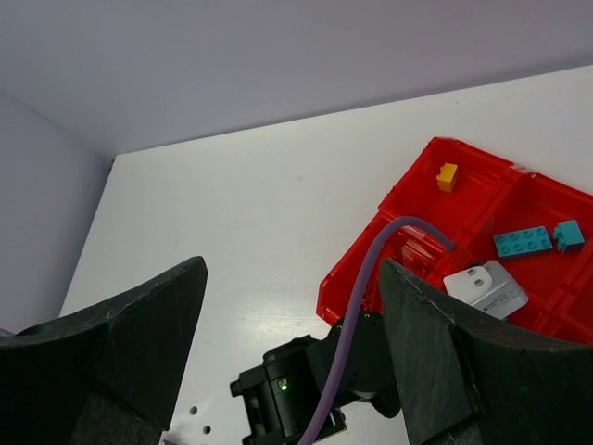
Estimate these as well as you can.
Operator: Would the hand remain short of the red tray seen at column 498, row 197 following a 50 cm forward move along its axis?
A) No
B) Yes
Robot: A
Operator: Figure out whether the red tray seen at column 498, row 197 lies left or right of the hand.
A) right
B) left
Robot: A
